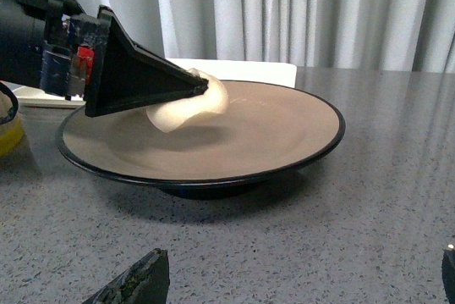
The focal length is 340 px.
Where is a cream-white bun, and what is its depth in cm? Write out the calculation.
Position in the image: (173, 115)
Edge pixels: (161, 130), (218, 80)
Size in pixels = √((218 - 161)² + (130 - 80)²) = 76 px
Real size ≈ 6.2 cm
Distance = focal length · real size / size in pixels = 340 · 6.2 / 76 = 27.7 cm
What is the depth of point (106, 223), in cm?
23.3
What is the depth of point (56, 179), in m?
0.285
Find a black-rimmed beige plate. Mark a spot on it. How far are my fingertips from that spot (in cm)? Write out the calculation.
Where the fingertips would meet: at (297, 259), depth ≈ 10.0 cm
Black-rimmed beige plate: at (275, 129), depth ≈ 32.0 cm
Ahead = object depth - fingertip depth = 32.0 - 10.0 = 22.0 cm
Right of the fingertips ≈ -0.4 cm
Down from the fingertips ≈ -7.4 cm
Distance = √(ahead² + right² + down²) = √(22.0² + (-0.4)² + (-7.4)²) = 23.2 cm
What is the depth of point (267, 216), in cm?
24.4
